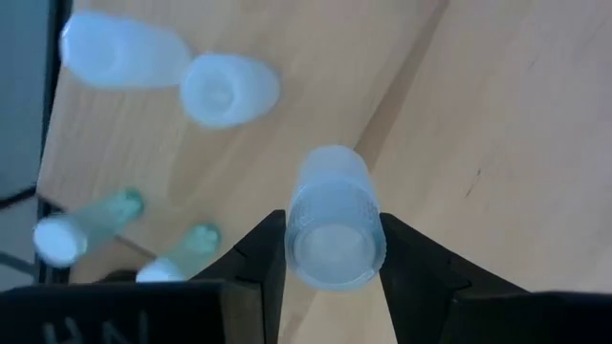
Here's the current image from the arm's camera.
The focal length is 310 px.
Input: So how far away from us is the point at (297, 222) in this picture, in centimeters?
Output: 8.7 centimeters
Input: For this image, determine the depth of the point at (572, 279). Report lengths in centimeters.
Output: 24.5 centimeters
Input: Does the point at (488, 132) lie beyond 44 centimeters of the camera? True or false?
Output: False
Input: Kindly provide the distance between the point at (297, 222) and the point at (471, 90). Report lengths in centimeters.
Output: 18.6 centimeters
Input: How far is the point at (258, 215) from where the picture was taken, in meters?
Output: 0.213 meters
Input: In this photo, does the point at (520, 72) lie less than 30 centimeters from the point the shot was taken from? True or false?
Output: True
